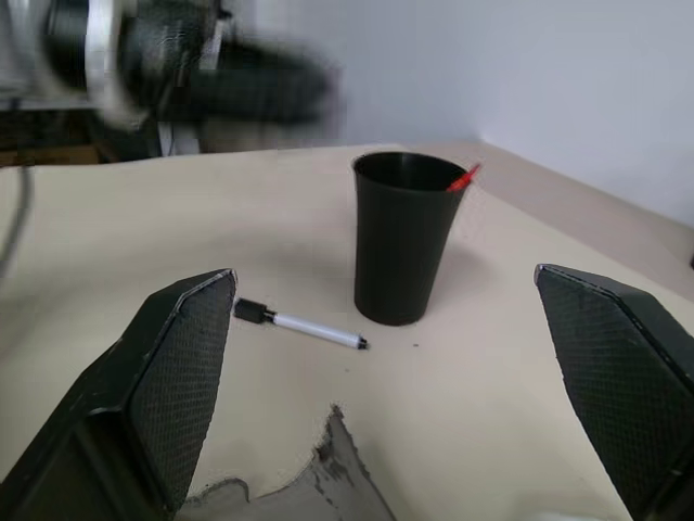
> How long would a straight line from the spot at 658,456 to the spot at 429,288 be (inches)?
About 10.4 inches apart.
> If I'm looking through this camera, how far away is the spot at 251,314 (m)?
Maybe 0.311 meters.
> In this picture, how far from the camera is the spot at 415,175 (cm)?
Looks like 32.7 centimeters.
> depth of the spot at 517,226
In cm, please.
Somewhere near 48.7 centimeters.
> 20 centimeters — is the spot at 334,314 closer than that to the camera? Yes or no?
no
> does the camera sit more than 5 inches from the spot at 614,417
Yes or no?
no
